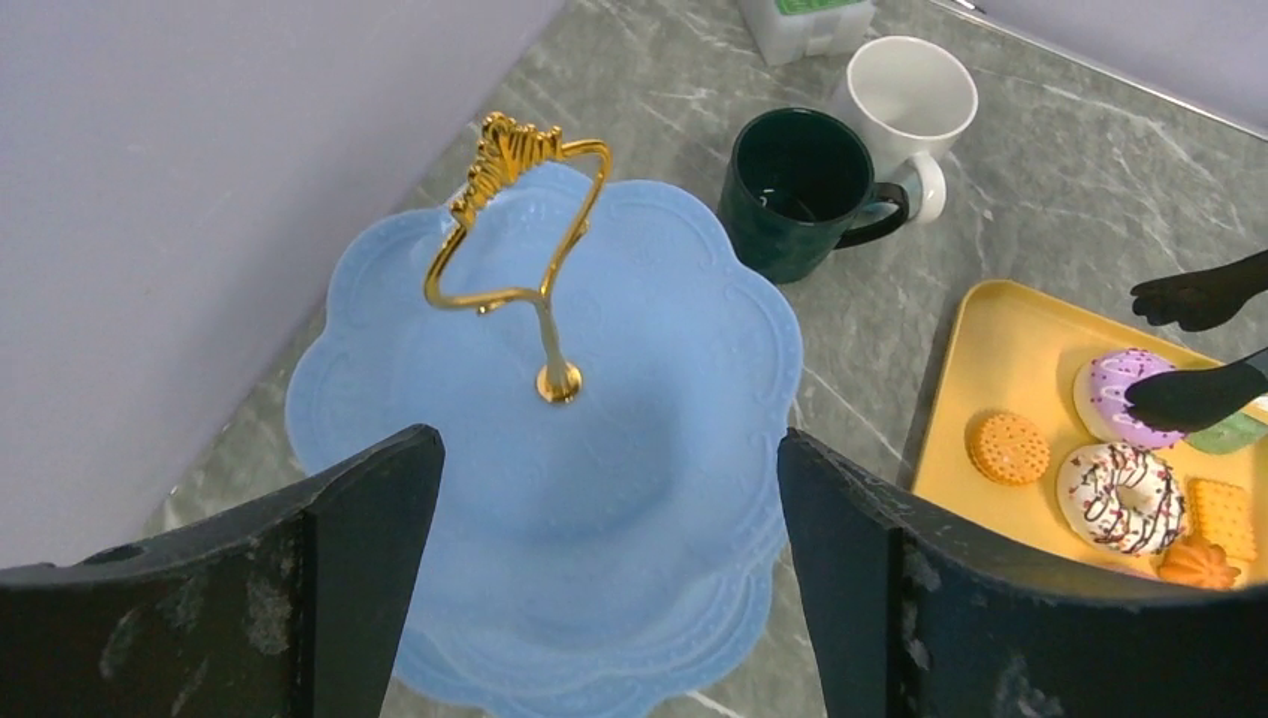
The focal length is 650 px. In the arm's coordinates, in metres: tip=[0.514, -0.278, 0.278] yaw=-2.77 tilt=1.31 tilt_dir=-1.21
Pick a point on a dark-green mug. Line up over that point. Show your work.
Dark-green mug: at (799, 187)
Spot straight below the gripper: (605, 490)
Offset right in the image ≈ 0.129 m
Offset up in the image ≈ 0.257 m
Image right, in the arm's axes = (cos(yaw), sin(yaw)) = (cos(-2.77), sin(-2.77)) = (-0.932, -0.363)
Image up, in the arm's axes = (-sin(yaw), cos(yaw)) = (0.363, -0.932)
Move = offset right × image right + offset up × image up = 0.129 × (-0.932, -0.363) + 0.257 × (0.363, -0.932) = (-0.027, -0.286) m
Goal = tip + move = (0.514, -0.278) + (-0.027, -0.286) = (0.487, -0.564) m
Distance to move = √((-0.027)² + (-0.286)²) = 0.287 m
Lined up before moving (within 0.02 m)? 0.287 ≥ 0.02, so no
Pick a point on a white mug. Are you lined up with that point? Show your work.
White mug: at (905, 97)
Spot straight below the gripper: (605, 490)
Offset right in the image ≈ 0.203 m
Offset up in the image ≈ 0.316 m
Image right, in the arm's axes = (cos(yaw), sin(yaw)) = (cos(-2.77), sin(-2.77)) = (-0.932, -0.363)
Image up, in the arm's axes = (-sin(yaw), cos(yaw)) = (0.363, -0.932)
Move = offset right × image right + offset up × image up = 0.203 × (-0.932, -0.363) + 0.316 × (0.363, -0.932) = (-0.074, -0.368) m
Goal = tip + move = (0.514, -0.278) + (-0.074, -0.368) = (0.440, -0.646) m
Distance to move = √((-0.074)² + (-0.368)²) = 0.375 m
Lined up (within 0.02 m)? 0.375 ≥ 0.02, so no
